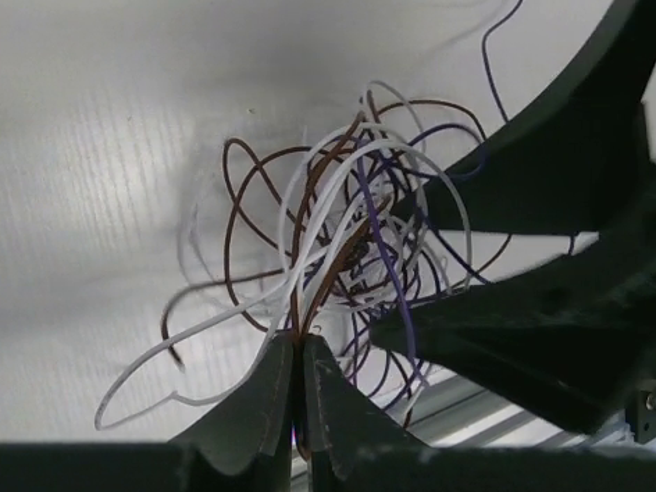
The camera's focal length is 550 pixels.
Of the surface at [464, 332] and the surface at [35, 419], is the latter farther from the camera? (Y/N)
Y
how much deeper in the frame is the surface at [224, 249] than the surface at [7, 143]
Roughly 4.4cm
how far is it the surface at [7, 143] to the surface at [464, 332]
Roughly 17.2cm
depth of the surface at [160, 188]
Roughly 21.9cm
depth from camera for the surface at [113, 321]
Roughly 21.4cm
